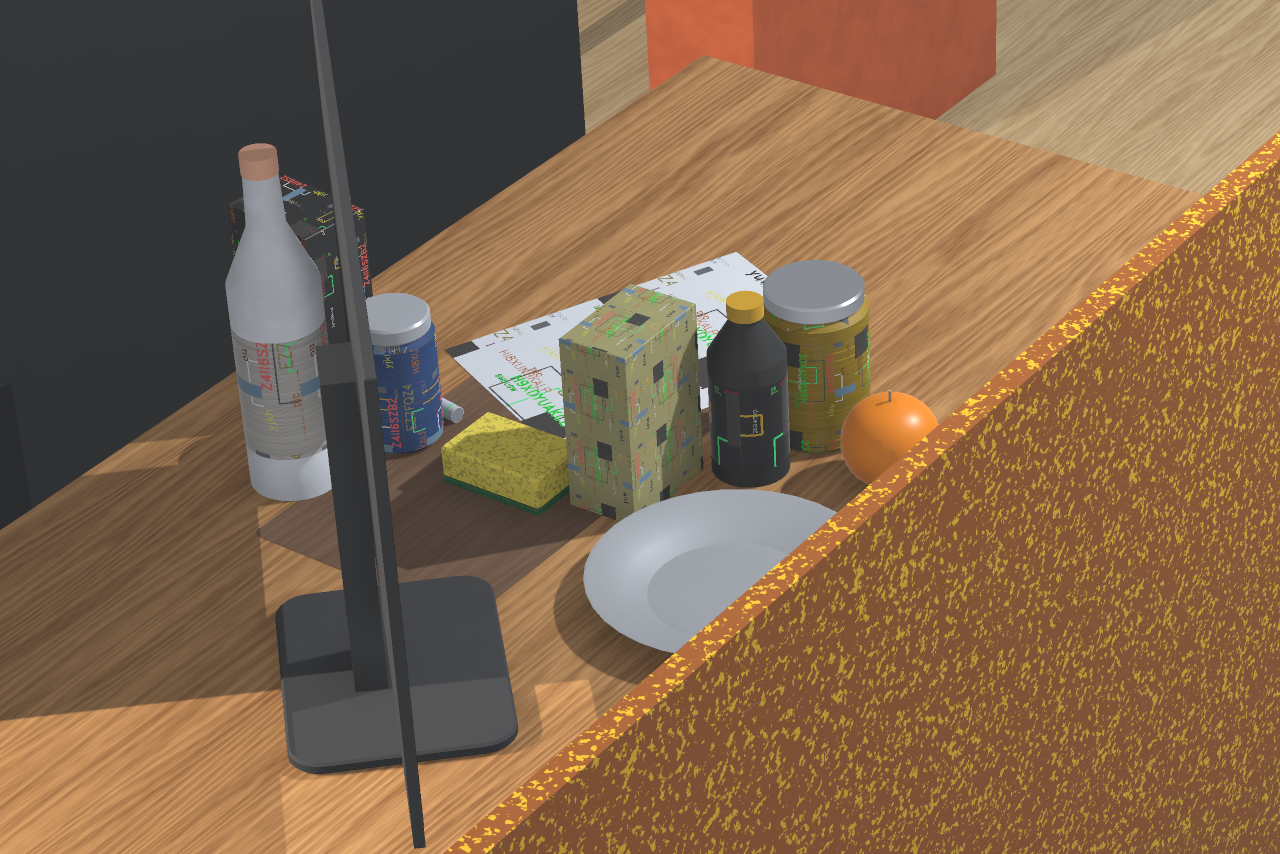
State how much farther from the camera the bottle near (748, 397) is than the spot at (359, 274). No need to be exact. Write numbers in words. fifty-three centimetres
Based on this photo, what's the distance between the jar near (406, 371) and the bottle near (748, 397)? No need to be exact. Write numbers in words. twenty-nine centimetres
how far away is the jar near (406, 371) from the camera in this shot
No need to be exact. Write numbers in words. two hundred eighty-seven centimetres
